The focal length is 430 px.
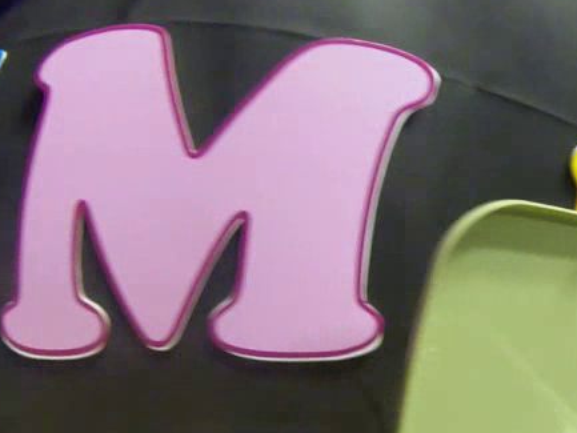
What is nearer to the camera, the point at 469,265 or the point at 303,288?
the point at 469,265

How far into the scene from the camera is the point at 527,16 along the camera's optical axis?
1.239 feet

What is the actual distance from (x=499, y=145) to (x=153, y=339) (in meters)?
0.383

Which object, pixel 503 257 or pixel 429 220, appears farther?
pixel 429 220

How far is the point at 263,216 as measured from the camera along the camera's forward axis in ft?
1.219

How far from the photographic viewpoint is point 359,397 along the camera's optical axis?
1.295 ft

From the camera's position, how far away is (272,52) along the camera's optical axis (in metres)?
0.363

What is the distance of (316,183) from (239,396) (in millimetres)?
232

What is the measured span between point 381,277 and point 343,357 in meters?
0.095

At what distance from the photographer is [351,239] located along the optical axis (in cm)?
38.0

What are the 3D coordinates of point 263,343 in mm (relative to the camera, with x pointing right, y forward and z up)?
(-28, 379, -124)

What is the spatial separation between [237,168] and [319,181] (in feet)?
0.239

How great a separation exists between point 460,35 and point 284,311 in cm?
33.7

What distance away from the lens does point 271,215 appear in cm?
37.3

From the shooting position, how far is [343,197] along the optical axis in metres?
0.377

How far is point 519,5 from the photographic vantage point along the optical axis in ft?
1.234

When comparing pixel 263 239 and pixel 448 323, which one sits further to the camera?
pixel 263 239

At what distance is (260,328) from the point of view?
1.239 feet

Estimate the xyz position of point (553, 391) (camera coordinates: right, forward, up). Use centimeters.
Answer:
(14.8, 19.0, -11.4)

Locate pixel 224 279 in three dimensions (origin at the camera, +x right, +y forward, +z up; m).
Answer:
(-0.057, 0.373, -0.056)

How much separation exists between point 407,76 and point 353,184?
0.124 meters
